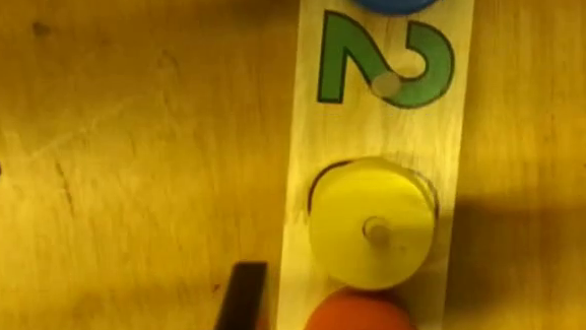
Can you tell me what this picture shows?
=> A pale wooden strip with a painted green 2 and a yellow disc lies on a wooden surface, with parts of a blue and an orange piece at the edges of the strip and a dark object near the bottom.
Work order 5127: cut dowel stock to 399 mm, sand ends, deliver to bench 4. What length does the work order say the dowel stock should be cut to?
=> The dowel stock should be cut to 399 mm.
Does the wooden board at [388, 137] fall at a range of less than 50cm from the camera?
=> yes
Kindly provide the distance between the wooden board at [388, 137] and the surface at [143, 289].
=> 9.5cm
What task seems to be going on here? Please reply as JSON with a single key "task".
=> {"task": "placing or removing colored pieces on a wooden number board"}
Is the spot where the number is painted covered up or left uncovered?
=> The painted number is uncovered and can be seen clearly.
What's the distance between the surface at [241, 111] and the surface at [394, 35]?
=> 5.4cm
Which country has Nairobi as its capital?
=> Nairobi is the capital of Kenya.
